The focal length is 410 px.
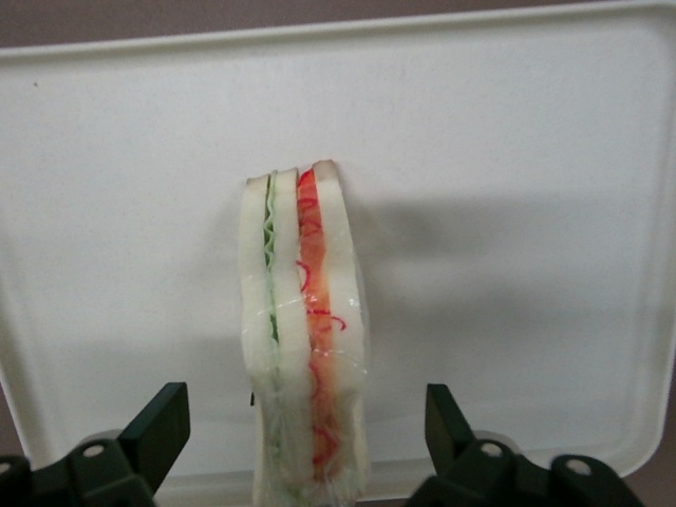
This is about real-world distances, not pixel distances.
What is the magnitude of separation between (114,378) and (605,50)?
316mm

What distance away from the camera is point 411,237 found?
0.22 metres

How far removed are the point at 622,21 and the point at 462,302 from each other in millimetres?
156

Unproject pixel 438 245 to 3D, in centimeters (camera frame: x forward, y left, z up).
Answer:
(22.1, -5.3, 0.7)

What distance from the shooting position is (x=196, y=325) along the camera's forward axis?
0.23 m

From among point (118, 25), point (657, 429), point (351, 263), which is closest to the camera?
point (351, 263)

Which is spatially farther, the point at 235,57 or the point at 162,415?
the point at 235,57

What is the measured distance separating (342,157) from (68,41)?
141 mm

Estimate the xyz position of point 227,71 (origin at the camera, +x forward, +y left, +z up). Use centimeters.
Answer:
(19.7, 5.5, 9.1)

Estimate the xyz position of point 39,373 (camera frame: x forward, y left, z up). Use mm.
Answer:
(238, 176, -67)

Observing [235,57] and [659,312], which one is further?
[659,312]

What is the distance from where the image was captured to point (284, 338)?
0.15m

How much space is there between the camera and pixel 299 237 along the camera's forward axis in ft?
0.58

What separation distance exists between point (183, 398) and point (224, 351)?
92mm

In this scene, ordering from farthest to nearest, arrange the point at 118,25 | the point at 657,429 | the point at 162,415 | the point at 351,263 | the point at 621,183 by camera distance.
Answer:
the point at 657,429, the point at 621,183, the point at 118,25, the point at 351,263, the point at 162,415

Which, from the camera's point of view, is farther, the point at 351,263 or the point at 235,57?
the point at 235,57

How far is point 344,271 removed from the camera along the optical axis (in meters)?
0.17

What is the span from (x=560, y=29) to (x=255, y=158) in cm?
16.0

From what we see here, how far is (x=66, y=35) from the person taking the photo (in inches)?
7.59

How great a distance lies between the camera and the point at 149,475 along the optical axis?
119mm

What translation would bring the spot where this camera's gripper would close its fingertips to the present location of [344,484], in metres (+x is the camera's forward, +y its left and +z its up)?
(-0.020, -0.014, -0.027)

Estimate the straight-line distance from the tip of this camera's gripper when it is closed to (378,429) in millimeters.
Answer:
109

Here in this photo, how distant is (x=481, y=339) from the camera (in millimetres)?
237

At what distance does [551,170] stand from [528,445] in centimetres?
17.0

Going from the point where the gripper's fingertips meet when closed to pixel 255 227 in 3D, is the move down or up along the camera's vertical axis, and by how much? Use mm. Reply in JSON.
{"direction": "up", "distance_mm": 66}

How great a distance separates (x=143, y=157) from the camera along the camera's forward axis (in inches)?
8.15

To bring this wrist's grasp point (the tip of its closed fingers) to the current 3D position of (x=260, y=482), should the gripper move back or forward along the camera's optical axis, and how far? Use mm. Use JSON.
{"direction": "back", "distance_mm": 19}
